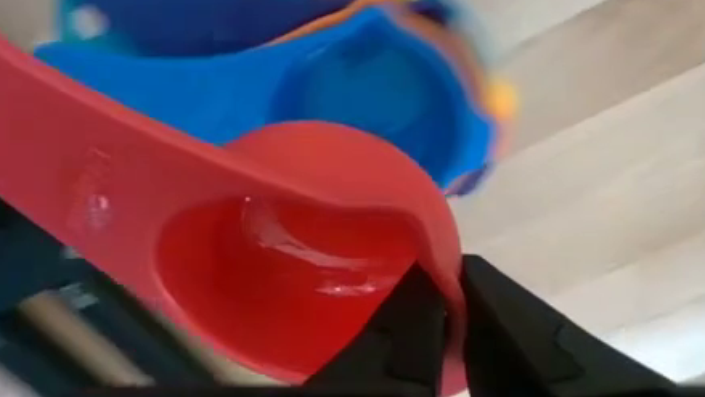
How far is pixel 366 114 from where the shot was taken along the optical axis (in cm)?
15.7

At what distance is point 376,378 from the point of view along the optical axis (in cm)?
6.2

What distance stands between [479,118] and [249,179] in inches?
3.69

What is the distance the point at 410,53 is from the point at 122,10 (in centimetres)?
8.1

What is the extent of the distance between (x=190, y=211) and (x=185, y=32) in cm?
8.1

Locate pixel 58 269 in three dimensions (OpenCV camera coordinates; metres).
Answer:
(-0.127, 0.031, 0.237)

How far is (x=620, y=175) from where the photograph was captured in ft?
0.812

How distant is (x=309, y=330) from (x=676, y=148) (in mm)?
218

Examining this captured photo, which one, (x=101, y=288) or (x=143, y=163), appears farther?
(x=101, y=288)

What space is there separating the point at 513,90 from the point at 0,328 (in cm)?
26.9

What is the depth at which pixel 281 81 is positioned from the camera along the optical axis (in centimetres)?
14.7

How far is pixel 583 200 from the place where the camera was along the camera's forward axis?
0.254 metres

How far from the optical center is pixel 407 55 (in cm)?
14.5

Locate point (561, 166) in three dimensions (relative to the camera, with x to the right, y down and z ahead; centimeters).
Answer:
(10.1, -1.5, 24.5)

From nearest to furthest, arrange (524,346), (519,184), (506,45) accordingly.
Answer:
(524,346) → (506,45) → (519,184)

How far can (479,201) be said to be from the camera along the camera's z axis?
25.3cm

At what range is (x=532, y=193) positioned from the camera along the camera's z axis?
0.252m

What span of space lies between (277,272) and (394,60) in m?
0.071

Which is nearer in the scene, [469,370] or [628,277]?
[469,370]

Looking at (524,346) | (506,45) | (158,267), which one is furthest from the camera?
(506,45)

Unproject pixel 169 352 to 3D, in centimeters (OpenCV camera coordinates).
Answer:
(-9.3, 7.9, 27.3)

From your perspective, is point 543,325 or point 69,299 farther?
point 69,299

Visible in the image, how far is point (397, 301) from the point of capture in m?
0.086
